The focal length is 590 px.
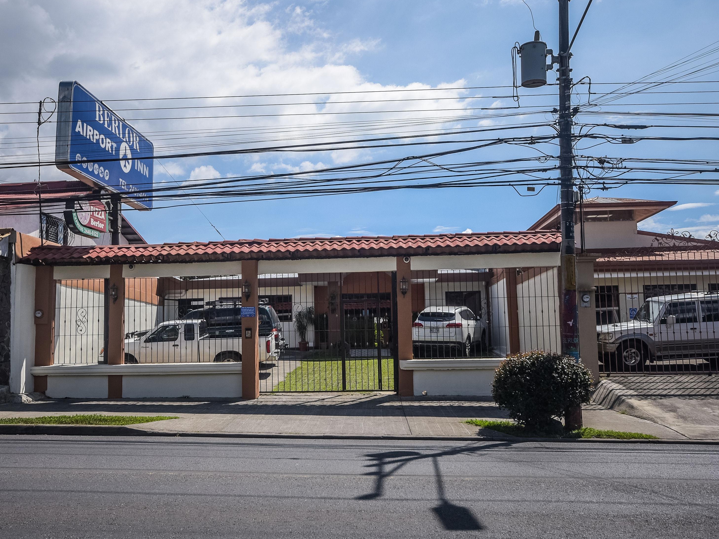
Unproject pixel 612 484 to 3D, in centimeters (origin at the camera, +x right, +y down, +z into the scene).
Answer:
(250, 213, 594)

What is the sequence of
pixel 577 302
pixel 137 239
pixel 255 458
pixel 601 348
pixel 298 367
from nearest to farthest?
pixel 255 458, pixel 577 302, pixel 601 348, pixel 298 367, pixel 137 239

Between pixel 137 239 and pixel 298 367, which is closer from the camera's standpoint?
pixel 298 367

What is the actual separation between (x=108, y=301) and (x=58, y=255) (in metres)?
1.47

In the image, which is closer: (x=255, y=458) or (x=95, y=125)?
(x=255, y=458)

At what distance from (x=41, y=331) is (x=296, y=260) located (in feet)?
18.6

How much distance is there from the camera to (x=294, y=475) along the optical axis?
20.2ft

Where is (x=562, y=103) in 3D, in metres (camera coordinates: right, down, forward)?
(3.39, -2.78, 10.02)

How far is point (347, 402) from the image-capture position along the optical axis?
37.5ft

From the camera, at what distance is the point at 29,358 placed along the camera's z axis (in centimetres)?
1195

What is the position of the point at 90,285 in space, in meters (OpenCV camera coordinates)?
(-6.71, 0.39, 14.27)

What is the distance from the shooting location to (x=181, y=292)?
20389 mm

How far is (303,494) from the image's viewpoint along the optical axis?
17.8 ft

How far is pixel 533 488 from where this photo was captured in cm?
576

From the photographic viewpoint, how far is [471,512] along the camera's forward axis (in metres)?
4.94

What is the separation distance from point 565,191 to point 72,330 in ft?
35.3

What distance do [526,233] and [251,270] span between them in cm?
590

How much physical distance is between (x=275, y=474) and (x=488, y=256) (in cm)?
743

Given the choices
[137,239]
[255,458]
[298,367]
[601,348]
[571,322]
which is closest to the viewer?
[255,458]

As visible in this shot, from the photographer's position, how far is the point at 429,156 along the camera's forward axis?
1181cm

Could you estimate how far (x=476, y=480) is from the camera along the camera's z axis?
6.01 metres

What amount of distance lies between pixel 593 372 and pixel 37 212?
620 inches
